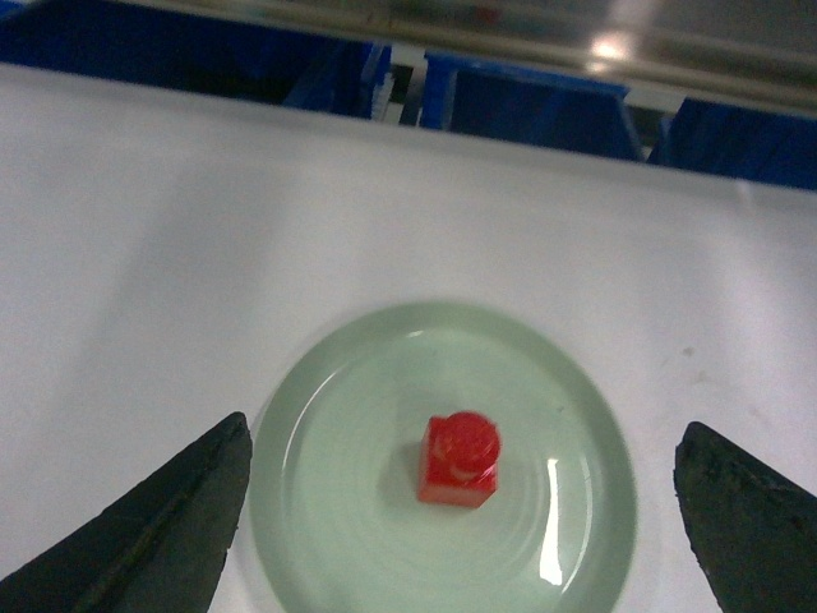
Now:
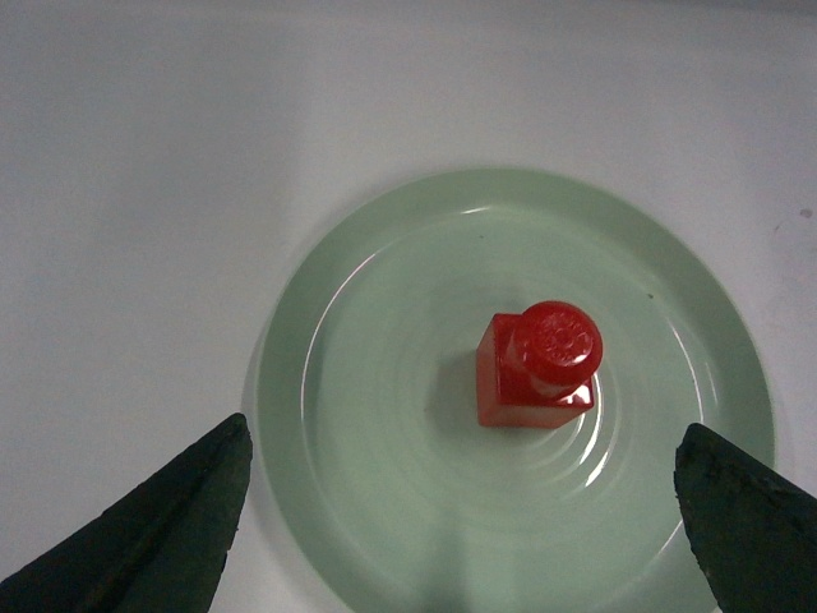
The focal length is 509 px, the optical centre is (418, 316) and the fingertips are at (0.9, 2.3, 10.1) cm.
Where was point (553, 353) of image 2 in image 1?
[466, 448]
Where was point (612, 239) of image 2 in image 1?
[533, 362]
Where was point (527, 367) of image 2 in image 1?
[448, 458]
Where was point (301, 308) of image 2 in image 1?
[289, 399]
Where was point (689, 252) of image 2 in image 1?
[588, 377]
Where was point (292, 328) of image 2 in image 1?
[281, 416]
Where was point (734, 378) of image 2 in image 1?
[616, 479]
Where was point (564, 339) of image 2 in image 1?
[474, 439]
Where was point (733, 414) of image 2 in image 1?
[612, 511]
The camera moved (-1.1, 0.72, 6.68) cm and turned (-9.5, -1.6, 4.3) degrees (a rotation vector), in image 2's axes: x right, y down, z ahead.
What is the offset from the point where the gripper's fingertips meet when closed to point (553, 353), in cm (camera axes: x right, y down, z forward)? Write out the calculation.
Same point in image 1: (466, 448)
Lens distortion: small
Corrected for the turn = (466, 448) rotated by (9.5, 1.6, -4.3) degrees = (485, 357)
Disparity in x = 485 - 553 = -68 px
Pixels from centre = 485 - 418 = 67 px
Depth = (focal length * move right - pixels from centre * move ahead) / disparity = (509 * (-1.1) - 67 * 6.68) / (-68) = (-559.9 - 447.56) / (-68) = -1007.46 / (-68) = 14.8 cm
Right of the camera = (x - centre x) * depth / focal length = (553 - 418) * 14.8 / 509 = 3.9 cm
Down from the camera = (y - centre y) * depth / focal length = (353 - 316) * 14.8 / 509 = 1.1 cm
Offset = (right, down, depth) - fingertips = (3.9, 1.1, 14.8) - (0.9, 2.3, 10.1) = (3.0, -1.2, 4.7) cm
Would the fingertips close on that exact spot? no
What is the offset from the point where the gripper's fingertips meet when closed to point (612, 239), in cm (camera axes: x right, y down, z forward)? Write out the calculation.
Same point in image 1: (533, 362)
Lens distortion: small
Corrected for the turn = (533, 362) rotated by (9.5, 1.6, -4.3) degrees = (548, 268)
Disparity in x = 548 - 612 = -64 px
Pixels from centre = 548 - 418 = 130 px
Depth = (focal length * move right - pixels from centre * move ahead) / disparity = (509 * (-1.1) - 130 * 6.68) / (-64) = (-559.9 - 868.4) / (-64) = -1428.3 / (-64) = 22.3 cm
Right of the camera = (x - centre x) * depth / focal length = (612 - 418) * 22.3 / 509 = 8.5 cm
Down from the camera = (y - centre y) * depth / focal length = (239 - 316) * 22.3 / 509 = -3.4 cm
Offset = (right, down, depth) - fingertips = (8.5, -3.4, 22.3) - (0.9, 2.3, 10.1) = (7.6, -5.7, 12.2) cm
Would the fingertips close on that exact spot? no
